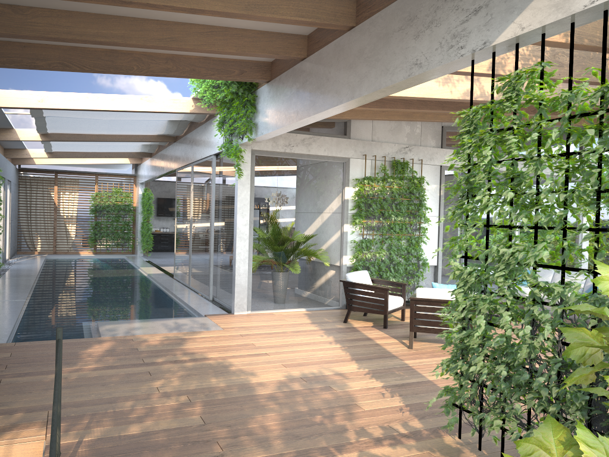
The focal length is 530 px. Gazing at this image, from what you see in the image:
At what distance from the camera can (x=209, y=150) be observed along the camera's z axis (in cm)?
1012

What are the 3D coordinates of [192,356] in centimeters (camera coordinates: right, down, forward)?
(-124, 142, 586)

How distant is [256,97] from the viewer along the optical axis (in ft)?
25.0

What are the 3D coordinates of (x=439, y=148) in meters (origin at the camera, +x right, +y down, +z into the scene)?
(2.55, -1.52, 10.00)

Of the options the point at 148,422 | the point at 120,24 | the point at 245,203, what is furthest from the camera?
the point at 245,203

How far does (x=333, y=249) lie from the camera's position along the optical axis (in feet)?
30.2

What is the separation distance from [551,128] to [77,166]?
1622 cm

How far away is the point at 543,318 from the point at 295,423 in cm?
201

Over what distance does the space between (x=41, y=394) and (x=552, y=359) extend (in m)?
4.00

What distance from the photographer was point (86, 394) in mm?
4516

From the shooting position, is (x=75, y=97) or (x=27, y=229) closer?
(x=75, y=97)

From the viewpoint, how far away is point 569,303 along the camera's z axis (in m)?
2.87

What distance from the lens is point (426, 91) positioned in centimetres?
712

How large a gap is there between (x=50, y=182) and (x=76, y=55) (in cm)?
1546

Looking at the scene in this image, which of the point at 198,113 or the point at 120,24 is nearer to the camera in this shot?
the point at 120,24

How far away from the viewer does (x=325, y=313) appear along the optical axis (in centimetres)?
878

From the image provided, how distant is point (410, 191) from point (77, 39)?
20.4ft

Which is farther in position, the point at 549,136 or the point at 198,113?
the point at 198,113

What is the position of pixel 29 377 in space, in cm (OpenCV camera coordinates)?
(-258, 140, 494)

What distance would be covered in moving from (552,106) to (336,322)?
546cm

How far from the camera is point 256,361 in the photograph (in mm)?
5720

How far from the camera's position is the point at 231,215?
904 centimetres

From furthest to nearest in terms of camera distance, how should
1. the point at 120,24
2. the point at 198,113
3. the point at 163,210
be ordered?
the point at 163,210, the point at 198,113, the point at 120,24
